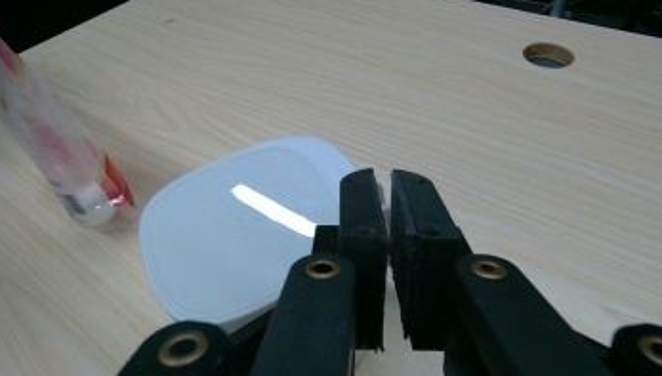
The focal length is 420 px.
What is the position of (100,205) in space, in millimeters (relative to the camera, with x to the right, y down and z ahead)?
(-151, 11, 275)

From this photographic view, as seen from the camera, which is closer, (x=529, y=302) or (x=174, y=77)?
(x=529, y=302)

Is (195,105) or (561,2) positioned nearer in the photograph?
(195,105)

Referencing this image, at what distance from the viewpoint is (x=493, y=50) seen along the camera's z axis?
0.42m

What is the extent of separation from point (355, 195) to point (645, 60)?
0.44m

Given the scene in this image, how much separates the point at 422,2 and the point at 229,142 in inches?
12.41

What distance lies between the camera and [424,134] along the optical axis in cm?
34.8

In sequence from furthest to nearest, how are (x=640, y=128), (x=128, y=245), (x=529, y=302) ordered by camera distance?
(x=640, y=128)
(x=128, y=245)
(x=529, y=302)

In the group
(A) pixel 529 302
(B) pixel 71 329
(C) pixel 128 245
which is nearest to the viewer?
(A) pixel 529 302

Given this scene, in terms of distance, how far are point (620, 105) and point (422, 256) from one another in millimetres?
371

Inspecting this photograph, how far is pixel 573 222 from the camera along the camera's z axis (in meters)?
0.28

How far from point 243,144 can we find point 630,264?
298mm

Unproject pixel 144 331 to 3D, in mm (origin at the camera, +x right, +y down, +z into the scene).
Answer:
(-113, 87, 256)

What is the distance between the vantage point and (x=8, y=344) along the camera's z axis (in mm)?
260

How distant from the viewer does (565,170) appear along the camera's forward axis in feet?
1.01

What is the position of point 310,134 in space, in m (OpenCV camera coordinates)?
(-0.018, -0.047, 0.361)

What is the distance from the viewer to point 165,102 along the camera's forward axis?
413 mm

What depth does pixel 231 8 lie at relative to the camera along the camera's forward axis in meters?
0.54

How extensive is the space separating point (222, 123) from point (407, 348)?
256mm

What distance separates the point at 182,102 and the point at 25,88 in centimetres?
19.7

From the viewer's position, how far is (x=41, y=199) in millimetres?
339

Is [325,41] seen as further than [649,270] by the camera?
Yes

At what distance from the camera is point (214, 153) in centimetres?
35.6
